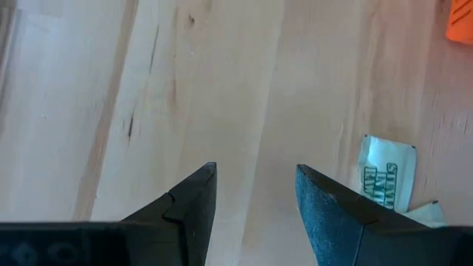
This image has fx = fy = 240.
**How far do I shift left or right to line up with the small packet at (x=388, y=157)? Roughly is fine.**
right 8 cm

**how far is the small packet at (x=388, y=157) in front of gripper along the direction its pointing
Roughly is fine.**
3 cm

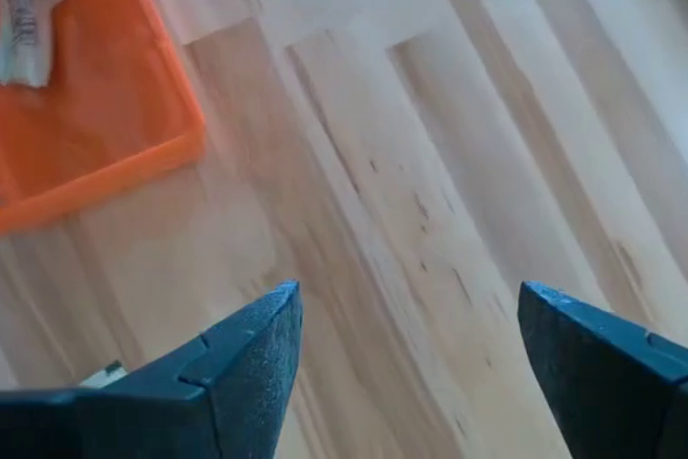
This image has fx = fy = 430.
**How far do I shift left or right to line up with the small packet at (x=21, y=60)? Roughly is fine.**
left 17 cm

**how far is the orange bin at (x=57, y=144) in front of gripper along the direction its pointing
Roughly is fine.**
10 cm

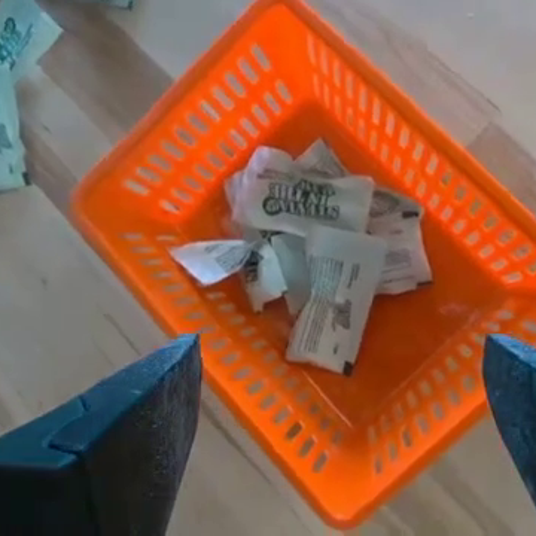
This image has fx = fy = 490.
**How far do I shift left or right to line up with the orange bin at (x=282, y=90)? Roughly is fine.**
left 2 cm

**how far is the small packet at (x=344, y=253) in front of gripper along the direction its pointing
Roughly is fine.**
9 cm

